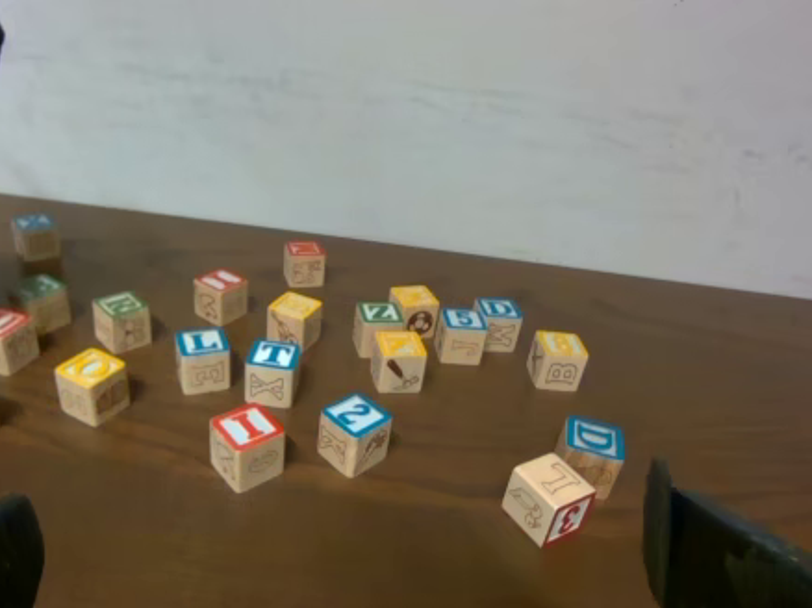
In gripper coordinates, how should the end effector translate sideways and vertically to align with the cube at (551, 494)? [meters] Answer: right 0.105; down 0.125
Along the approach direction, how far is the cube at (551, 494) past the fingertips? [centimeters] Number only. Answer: 16.6
